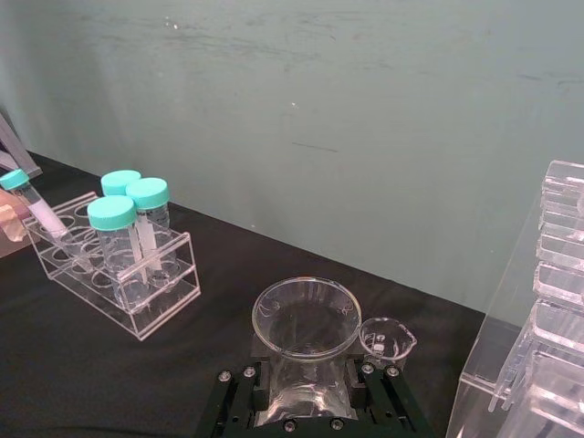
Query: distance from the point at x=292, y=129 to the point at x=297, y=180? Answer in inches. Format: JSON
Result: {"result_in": 4.9}
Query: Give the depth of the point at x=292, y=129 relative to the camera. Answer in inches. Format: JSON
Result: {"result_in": 31.2}
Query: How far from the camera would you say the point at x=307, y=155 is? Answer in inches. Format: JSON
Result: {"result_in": 31.7}
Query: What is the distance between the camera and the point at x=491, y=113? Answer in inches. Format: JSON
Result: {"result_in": 22.2}
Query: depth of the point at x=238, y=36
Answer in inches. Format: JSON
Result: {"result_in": 29.7}
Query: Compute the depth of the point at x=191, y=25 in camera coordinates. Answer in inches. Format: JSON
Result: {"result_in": 31.6}
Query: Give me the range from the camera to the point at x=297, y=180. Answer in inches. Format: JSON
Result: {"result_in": 33.6}
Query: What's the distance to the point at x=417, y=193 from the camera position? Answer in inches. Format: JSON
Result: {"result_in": 27.7}
